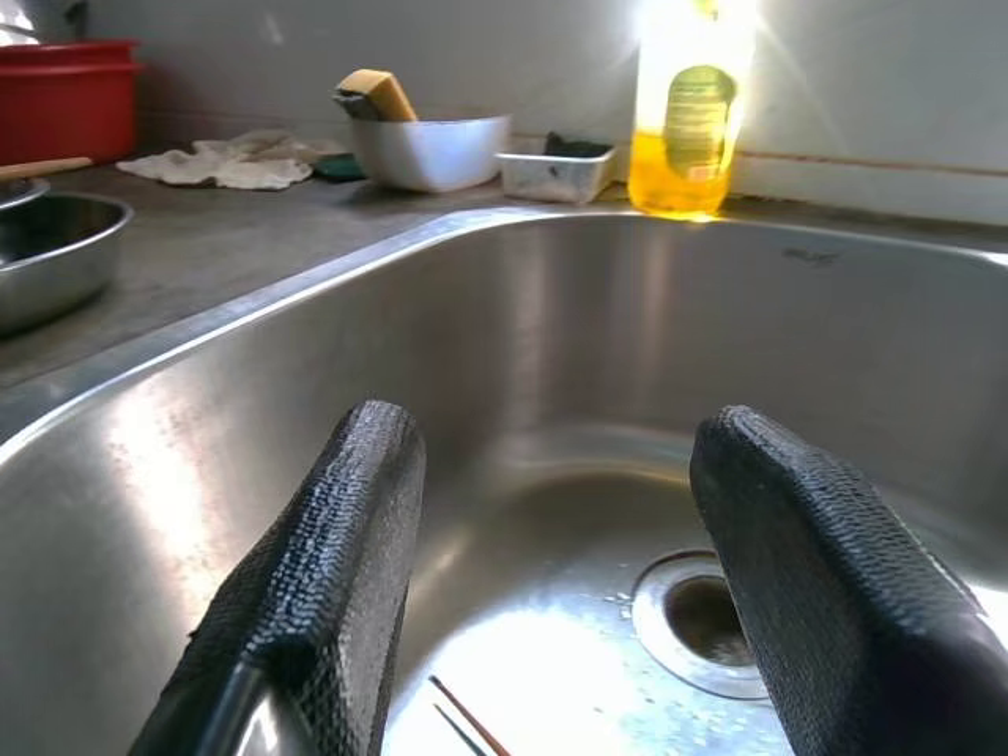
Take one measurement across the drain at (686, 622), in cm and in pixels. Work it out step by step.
Physical size ~ 8.9 cm
Endpoints: (663, 559), (712, 694)
Size in the image = sqrt((712 - 663)**2 + (694 - 559)**2) = 144 px
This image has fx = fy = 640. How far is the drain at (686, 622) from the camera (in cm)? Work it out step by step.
Depth = focal length * physical size / size in the image = 640 * 8.9 / 144 = 39.6 cm
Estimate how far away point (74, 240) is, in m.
0.32
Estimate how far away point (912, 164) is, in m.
0.41
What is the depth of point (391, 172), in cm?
47.7
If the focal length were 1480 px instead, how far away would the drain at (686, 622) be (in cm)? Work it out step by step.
Depth = focal length * physical size / size in the image = 1480 * 8.9 / 144 = 91.5 cm
